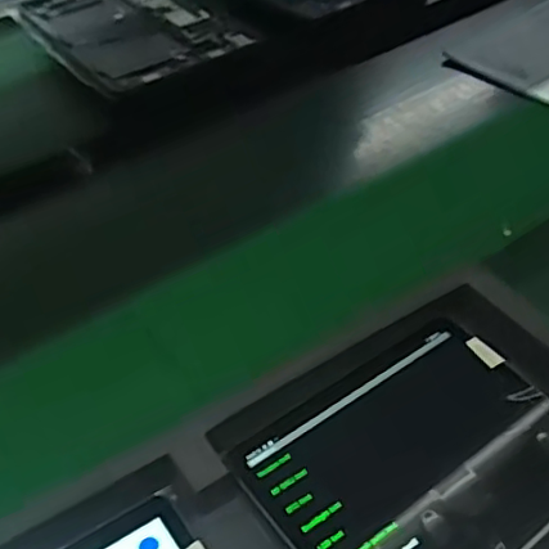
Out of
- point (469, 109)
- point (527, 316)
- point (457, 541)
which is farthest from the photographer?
point (469, 109)

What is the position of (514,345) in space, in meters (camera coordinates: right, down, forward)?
(0.141, 0.042, 0.435)

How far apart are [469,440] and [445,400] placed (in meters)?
0.05

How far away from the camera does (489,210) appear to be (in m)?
0.58

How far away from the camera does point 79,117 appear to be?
740mm

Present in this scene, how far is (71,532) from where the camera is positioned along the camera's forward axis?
1.259 ft

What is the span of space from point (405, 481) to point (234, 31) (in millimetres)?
487

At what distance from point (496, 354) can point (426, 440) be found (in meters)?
0.34

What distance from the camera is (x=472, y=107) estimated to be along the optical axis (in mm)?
690

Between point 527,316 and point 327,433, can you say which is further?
point 327,433

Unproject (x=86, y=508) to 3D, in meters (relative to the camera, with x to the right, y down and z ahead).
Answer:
(-0.095, 0.119, 0.387)

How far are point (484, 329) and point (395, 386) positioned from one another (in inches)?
12.65

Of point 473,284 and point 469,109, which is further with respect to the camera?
point 469,109

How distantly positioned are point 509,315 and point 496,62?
0.35 m

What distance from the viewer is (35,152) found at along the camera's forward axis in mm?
722

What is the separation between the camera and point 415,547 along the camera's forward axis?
1.183 feet

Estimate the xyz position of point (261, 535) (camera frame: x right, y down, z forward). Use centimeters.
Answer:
(-0.6, 13.1, 37.4)

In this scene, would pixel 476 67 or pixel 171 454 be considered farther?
pixel 476 67

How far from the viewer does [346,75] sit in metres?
0.93

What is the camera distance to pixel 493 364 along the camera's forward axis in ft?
1.44

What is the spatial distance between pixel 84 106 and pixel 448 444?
1.581ft

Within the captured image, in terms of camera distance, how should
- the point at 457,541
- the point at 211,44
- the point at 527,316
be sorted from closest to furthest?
the point at 457,541 → the point at 527,316 → the point at 211,44

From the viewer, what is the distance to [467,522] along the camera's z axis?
366 mm
